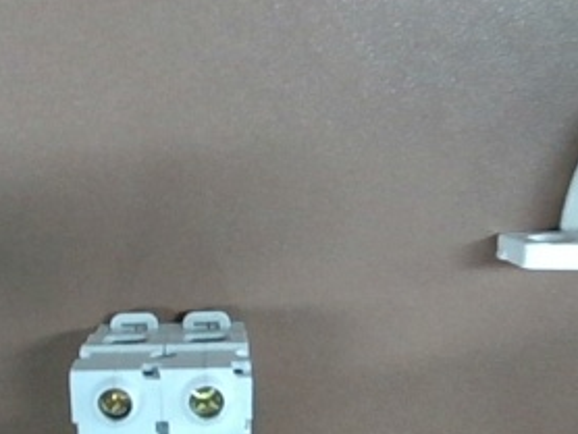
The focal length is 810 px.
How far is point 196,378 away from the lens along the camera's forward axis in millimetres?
154

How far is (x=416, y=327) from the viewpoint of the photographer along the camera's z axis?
0.20 metres

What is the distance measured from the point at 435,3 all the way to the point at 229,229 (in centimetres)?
7.0

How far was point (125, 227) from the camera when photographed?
0.621 feet

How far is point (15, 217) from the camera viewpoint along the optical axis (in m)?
0.19

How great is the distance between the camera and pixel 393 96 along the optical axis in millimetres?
190

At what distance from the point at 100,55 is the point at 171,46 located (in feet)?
0.05

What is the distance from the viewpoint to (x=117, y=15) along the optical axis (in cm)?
18.2

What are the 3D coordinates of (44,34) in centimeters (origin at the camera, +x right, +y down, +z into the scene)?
(-5.6, -4.2, 18.1)

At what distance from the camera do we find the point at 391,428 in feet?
0.66

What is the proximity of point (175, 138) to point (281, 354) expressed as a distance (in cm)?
5.8

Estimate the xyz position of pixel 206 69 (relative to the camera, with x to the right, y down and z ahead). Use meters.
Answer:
(-0.019, -0.034, 0.185)

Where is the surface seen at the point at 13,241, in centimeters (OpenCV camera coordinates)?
(-6.6, 0.6, 18.7)

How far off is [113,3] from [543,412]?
5.67 inches

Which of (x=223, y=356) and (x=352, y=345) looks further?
(x=352, y=345)

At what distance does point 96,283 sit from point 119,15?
63 millimetres

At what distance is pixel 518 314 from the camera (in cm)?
20.1

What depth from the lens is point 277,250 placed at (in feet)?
0.63

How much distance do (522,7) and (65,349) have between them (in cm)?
13.4
